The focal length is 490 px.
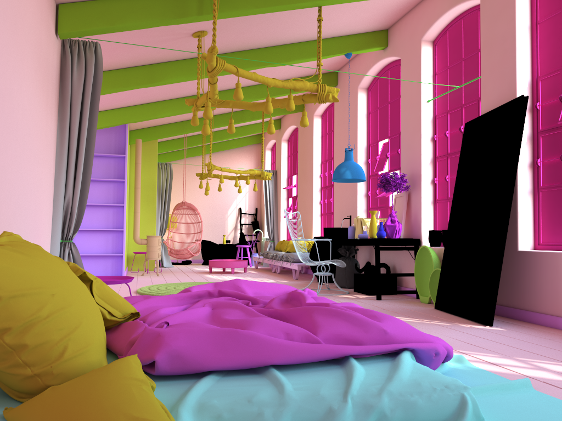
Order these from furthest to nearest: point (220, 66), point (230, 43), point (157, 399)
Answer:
point (230, 43)
point (220, 66)
point (157, 399)

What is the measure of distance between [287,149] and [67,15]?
928cm

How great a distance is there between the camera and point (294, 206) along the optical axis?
42.1 feet

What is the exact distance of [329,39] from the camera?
24.3ft

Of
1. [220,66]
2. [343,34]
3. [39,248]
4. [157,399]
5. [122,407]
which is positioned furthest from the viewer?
[343,34]

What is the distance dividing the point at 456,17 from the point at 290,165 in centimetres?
737

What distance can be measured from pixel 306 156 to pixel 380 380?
31.4 ft

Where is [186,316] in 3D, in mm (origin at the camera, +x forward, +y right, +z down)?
(2528, -489, 522)

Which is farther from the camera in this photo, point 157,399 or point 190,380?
point 190,380

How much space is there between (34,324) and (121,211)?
8027 millimetres

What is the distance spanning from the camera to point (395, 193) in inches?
621

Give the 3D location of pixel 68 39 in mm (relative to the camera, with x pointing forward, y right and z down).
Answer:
(4861, -2124, -1764)

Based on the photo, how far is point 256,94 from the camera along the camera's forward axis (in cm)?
916

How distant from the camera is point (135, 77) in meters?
6.59

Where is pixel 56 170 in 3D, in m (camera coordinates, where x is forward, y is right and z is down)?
(4.62, -2.13, -0.44)

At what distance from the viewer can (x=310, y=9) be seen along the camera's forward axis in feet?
20.0

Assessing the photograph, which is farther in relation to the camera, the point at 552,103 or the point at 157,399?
the point at 552,103

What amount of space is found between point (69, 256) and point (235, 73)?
93.9 inches

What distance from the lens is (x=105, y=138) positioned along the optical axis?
30.7ft

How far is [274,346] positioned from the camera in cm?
210

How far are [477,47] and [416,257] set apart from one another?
8.89 ft

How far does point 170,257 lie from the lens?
48.2ft

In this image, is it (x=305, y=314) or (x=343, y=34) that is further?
(x=343, y=34)
